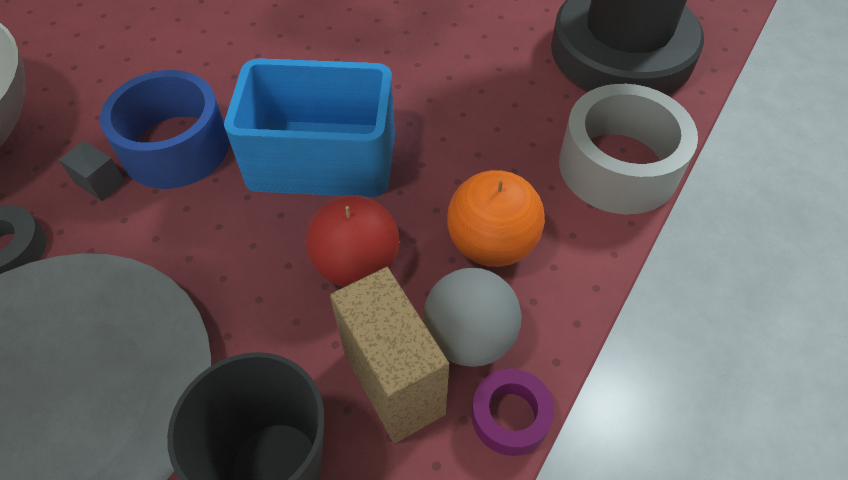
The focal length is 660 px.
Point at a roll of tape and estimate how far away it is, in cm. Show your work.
Location: (635, 122)
Opposite edges: (600, 208), (650, 89)
Size in pixels = √((650 − 600)² + (208 − 89)²) = 129 px
Real size ≈ 11.0 cm
Distance = focal length × real size / size in pixels = 660 × 11.0 / 129 = 56.3 cm
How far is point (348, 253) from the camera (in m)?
0.456
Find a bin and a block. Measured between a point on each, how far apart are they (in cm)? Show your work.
Bin: pixel (313, 109), depth ≈ 58.2 cm
Block: pixel (92, 170), depth ≈ 52.9 cm
Gap across the image ≈ 17.8 cm
Depth gap = 58.2 − 52.9 = 5.3 cm
Total distance = √(gap across the image² + depth gap²) = √(17.8² + 5.3²) = 18.6 cm
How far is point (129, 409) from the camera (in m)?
0.446
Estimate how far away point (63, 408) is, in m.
0.446
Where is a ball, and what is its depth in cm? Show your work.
Location: (472, 316)
Opposite edges: (448, 275), (500, 356)
Size in pixels = √((500 − 448)² + (356 − 275)²) = 96 px
Real size ≈ 6.3 cm
Distance = focal length × real size / size in pixels = 660 × 6.3 / 96 = 43.3 cm
